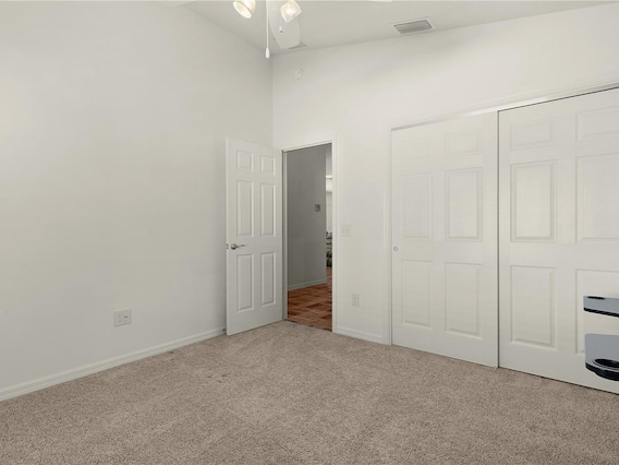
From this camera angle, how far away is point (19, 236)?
2475mm

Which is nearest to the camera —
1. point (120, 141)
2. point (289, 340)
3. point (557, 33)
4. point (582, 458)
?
point (582, 458)

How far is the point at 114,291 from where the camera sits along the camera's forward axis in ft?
9.71

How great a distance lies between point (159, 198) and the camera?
3245 mm

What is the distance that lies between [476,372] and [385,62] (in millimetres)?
2752

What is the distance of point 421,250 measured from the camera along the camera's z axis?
3.19 meters

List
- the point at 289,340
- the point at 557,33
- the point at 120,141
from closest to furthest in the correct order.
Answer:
the point at 557,33 < the point at 120,141 < the point at 289,340

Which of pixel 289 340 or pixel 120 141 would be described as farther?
pixel 289 340

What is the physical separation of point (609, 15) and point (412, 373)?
2.73m

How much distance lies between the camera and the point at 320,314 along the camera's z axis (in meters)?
4.47

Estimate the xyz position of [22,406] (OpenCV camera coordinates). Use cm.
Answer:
(-176, 107, 233)

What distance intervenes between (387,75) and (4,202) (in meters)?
3.09

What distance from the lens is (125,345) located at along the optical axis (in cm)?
303

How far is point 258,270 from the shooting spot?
13.0 feet

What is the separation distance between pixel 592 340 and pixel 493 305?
5.62 feet

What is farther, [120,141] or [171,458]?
[120,141]

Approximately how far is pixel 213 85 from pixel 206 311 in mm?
2222

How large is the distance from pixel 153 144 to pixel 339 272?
2.08 metres

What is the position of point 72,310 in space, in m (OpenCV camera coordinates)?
(-1.71, 0.56, 2.73)

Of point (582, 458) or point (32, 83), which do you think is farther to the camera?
point (32, 83)

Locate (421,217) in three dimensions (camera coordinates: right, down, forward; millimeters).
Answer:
(983, -129, 3193)

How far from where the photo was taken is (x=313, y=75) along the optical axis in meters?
3.92

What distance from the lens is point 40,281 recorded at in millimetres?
2574
